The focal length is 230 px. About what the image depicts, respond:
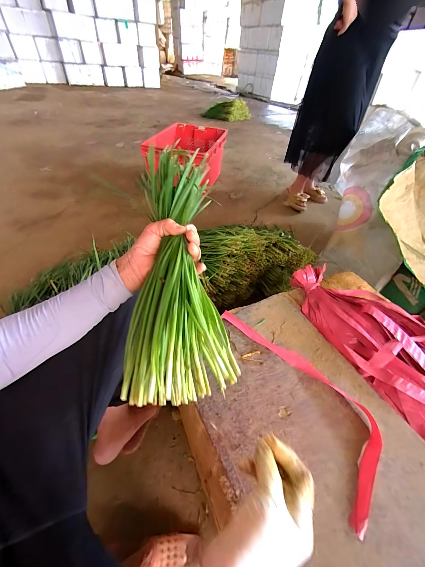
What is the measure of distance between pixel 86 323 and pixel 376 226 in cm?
95.2

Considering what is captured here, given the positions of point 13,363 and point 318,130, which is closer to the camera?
point 13,363

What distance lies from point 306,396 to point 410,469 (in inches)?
6.12

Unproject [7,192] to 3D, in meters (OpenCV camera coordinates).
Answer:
(-1.258, -0.565, 1.359)

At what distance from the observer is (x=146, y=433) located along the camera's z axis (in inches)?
24.51

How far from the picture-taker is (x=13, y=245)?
3.413 feet

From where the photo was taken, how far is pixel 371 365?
16.90 inches

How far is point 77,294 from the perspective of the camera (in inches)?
12.69

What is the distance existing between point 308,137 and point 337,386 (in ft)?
4.48

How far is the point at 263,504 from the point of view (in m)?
0.20

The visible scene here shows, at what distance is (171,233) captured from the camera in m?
0.33

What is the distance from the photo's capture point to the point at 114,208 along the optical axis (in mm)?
1364

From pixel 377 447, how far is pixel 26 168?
2.25m

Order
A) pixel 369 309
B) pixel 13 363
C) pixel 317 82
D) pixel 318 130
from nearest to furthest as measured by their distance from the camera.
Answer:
1. pixel 13 363
2. pixel 369 309
3. pixel 317 82
4. pixel 318 130

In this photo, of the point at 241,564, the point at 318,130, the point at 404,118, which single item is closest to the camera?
the point at 241,564

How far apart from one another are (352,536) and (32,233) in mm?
1429

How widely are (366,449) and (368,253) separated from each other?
691mm

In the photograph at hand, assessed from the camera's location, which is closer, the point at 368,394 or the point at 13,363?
the point at 13,363

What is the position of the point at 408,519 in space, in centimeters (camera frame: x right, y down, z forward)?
(25.2, 30.1, 31.3)

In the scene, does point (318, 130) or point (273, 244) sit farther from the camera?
point (318, 130)

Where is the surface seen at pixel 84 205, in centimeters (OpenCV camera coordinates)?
(-77.0, -47.6, 133.5)

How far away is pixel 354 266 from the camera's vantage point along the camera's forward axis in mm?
867

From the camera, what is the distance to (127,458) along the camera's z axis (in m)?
0.58
